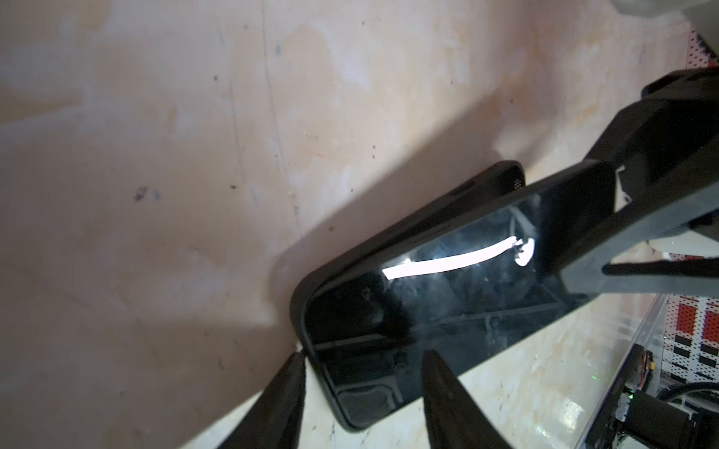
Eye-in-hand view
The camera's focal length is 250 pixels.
(1) What's the camera-distance offset of point (352, 55) beyond point (201, 29)? Give it in cm. Leave out the unit.
Solution: 2.4
(2) Which one is more distant from the lens: point (459, 131) or point (637, 214)?
Solution: point (459, 131)
(3) Depth to point (527, 95), please. Give it in cm. Leave out the unit.
Solution: 15.9
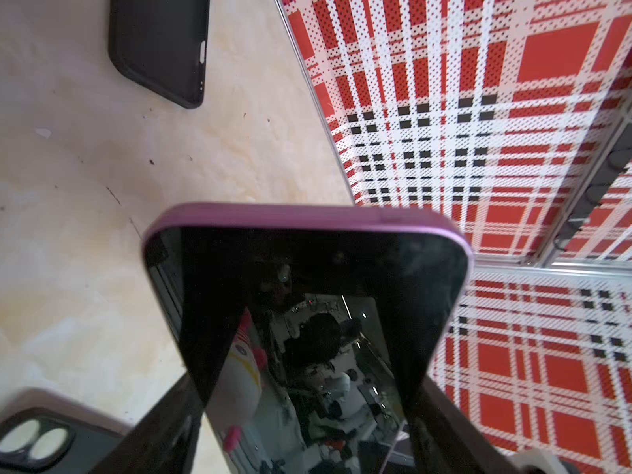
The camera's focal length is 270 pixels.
(4) Which one is more distant from the lens: point (508, 420) or point (268, 17)?
Solution: point (508, 420)
(5) Depth to point (544, 321), please. Give it in cm. Leave out the unit.
Solution: 72.1
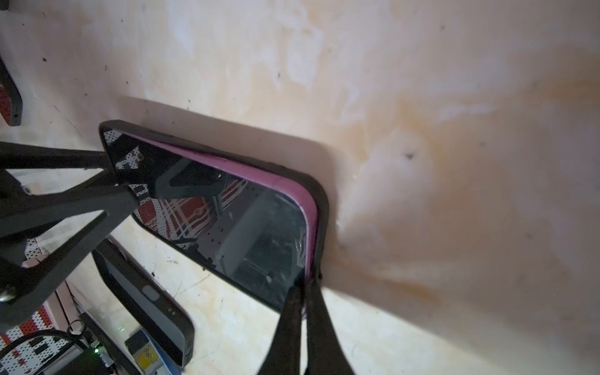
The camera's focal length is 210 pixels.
(6) Which one is more distant from the lens: point (132, 331) or point (81, 132)?
Solution: point (132, 331)
(7) Depth to point (56, 34), please. Give it in cm. Leave out the unit.
Solution: 13.5
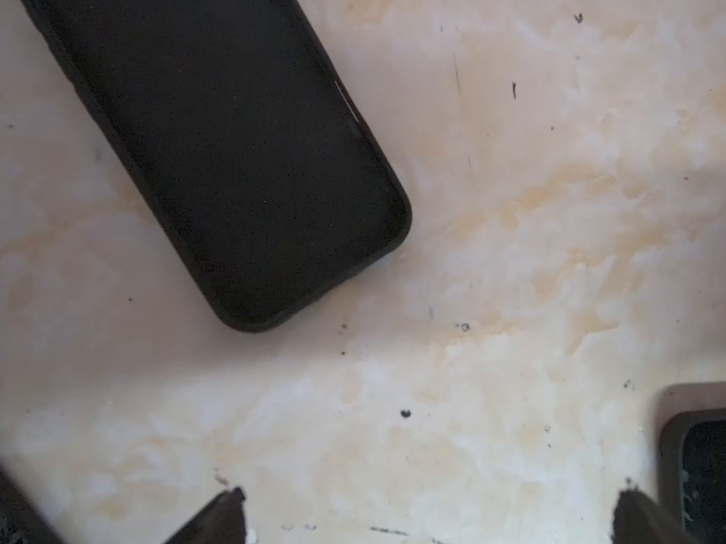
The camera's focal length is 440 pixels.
(8) Depth to point (453, 506), please. Give it in cm. Leave out the unit.
Solution: 16.0
